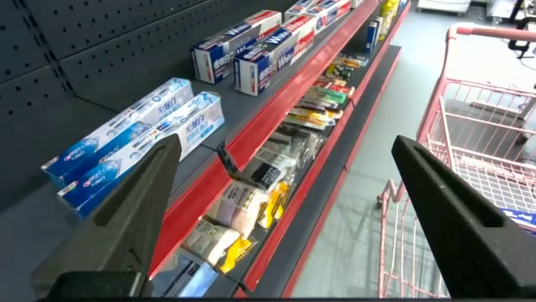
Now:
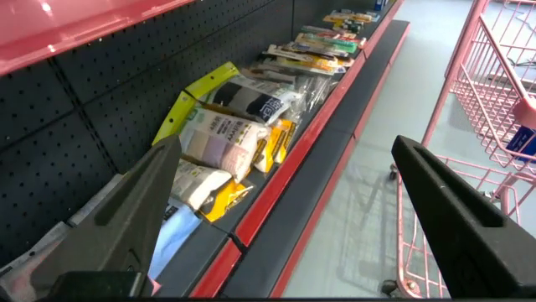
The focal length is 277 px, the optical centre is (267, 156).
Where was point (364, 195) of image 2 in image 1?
[353, 222]
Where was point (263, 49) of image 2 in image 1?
hidden
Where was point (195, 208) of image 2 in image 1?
[213, 264]
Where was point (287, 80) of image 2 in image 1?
[284, 140]
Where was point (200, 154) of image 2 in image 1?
[215, 215]
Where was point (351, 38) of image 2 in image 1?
[341, 85]
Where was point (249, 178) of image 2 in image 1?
[254, 234]
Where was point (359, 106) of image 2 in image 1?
[350, 139]
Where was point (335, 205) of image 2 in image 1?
[327, 233]
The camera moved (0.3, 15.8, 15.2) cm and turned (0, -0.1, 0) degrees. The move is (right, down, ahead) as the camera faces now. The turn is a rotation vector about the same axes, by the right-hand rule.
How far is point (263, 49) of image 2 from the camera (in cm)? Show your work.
In image 1: hidden, so can't triangulate
Depth by eye ≈ 97.2 cm
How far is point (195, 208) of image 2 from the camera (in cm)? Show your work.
In image 1: (213, 264)
Lens distortion: small
Corrected for the turn = (213, 264) rotated by (0, 0.1, 0) degrees = (214, 264)
Shift in y = 264 - 208 = 56 px
Pixels from centre = 264 - 156 = 108 px
Depth = (focal length × move down - pixels from centre × move ahead) / shift = (277 × 15.8 - 108 × 15.2) / 56 = (4376.6 - 1641.6) / 56 = 2735 / 56 = 48.8 cm
